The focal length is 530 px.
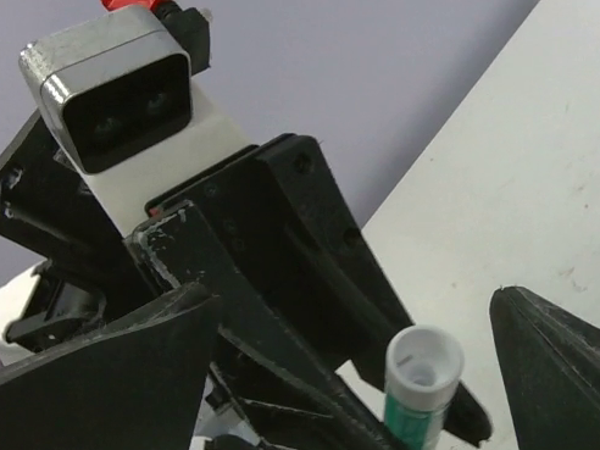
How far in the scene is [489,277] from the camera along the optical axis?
59.2 cm

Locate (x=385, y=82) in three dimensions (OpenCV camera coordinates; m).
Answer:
(0.131, -0.216, 0.792)

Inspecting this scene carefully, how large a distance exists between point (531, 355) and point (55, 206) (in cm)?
20.5

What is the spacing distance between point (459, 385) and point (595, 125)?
0.547m

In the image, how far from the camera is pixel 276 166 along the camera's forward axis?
18.8 cm

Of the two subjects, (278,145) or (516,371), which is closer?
(516,371)

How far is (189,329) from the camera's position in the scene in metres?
0.130

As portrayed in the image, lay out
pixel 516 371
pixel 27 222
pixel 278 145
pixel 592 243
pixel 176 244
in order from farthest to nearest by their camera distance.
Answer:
1. pixel 592 243
2. pixel 27 222
3. pixel 278 145
4. pixel 176 244
5. pixel 516 371

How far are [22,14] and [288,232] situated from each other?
55.6 cm

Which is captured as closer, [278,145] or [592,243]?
[278,145]

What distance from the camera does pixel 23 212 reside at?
0.239m

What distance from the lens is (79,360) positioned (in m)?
0.090

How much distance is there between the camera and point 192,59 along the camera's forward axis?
0.185 metres

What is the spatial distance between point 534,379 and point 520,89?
0.705m

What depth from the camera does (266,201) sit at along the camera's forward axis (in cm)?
19.9

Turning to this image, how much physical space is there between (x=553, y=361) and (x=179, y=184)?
14.1 centimetres

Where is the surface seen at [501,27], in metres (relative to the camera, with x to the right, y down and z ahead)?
(0.328, -0.321, 0.827)

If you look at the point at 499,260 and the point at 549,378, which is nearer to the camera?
the point at 549,378

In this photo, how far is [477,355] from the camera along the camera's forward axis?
0.551m

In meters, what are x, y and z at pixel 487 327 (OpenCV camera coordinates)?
(0.206, 0.112, 0.560)

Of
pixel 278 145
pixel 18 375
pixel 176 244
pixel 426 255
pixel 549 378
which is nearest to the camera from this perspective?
pixel 18 375

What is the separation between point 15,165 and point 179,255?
0.103m

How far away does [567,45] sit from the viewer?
0.694 meters
